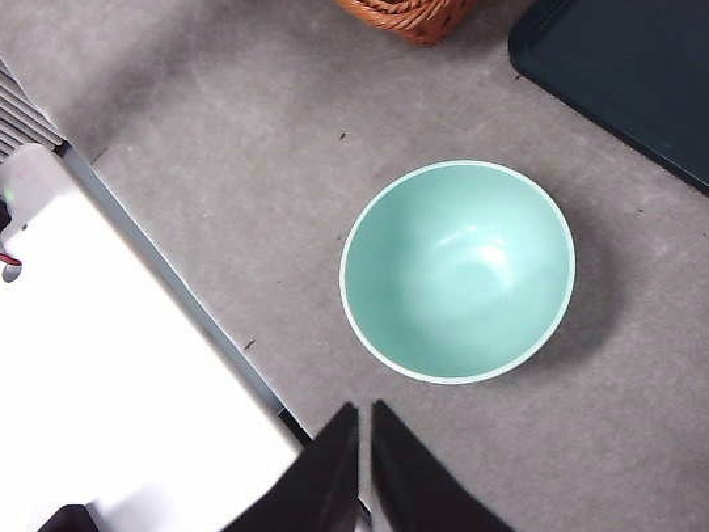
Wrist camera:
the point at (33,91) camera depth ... 21.3 inches
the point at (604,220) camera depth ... 13.3 inches
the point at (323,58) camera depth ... 17.5 inches
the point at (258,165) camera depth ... 17.0 inches
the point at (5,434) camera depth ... 16.7 inches
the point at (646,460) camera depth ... 11.4 inches
